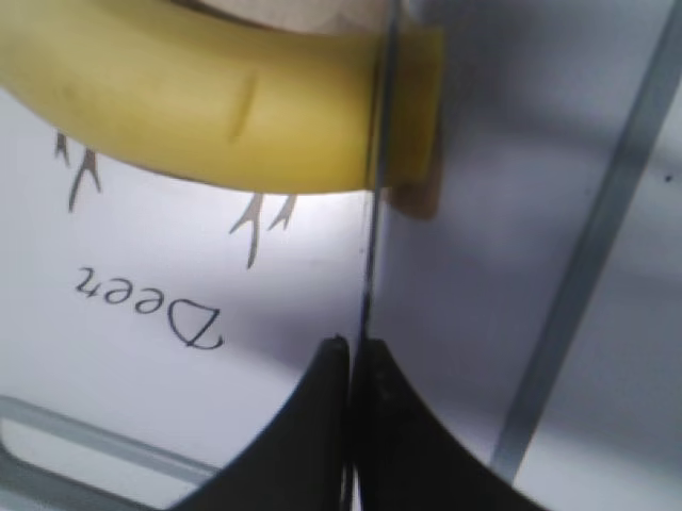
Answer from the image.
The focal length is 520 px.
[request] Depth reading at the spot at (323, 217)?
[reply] approximately 0.127 metres
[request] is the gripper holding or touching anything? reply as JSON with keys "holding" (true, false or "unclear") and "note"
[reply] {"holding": "unclear", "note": "a thin dark blade-like strip runs up from the black jaws and overlaps the yellow object, can't tell if it's gripped or touching"}
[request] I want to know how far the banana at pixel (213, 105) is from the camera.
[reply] approximately 0.090 metres
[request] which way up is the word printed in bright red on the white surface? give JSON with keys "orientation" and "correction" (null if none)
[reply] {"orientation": "roughly upside down", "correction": "the lettering is dark, not bright red"}
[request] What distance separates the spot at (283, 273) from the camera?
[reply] approximately 0.132 metres
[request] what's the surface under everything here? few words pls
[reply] white surface with gray lines and printing
